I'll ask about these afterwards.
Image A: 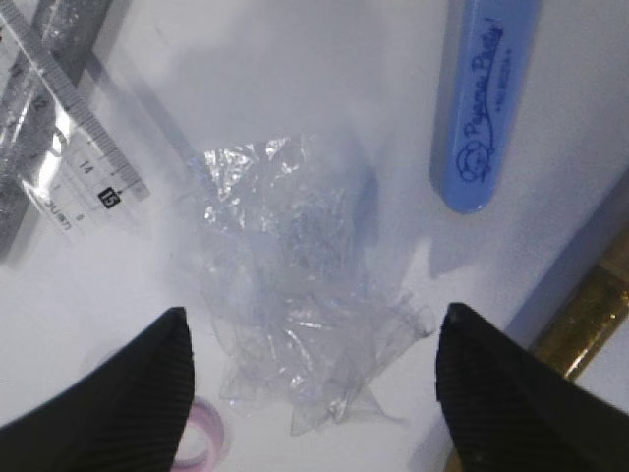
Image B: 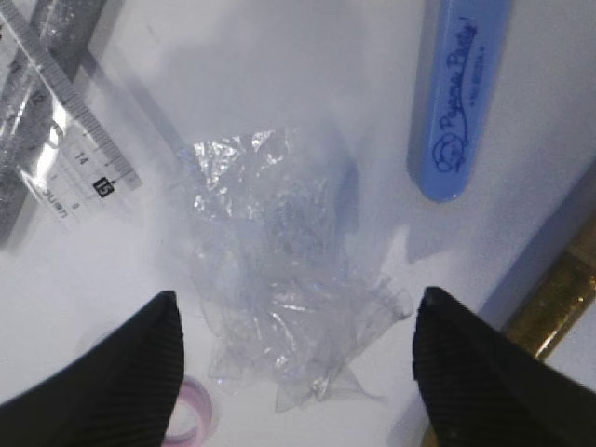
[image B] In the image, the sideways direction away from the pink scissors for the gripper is right.
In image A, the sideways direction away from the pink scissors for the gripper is right.
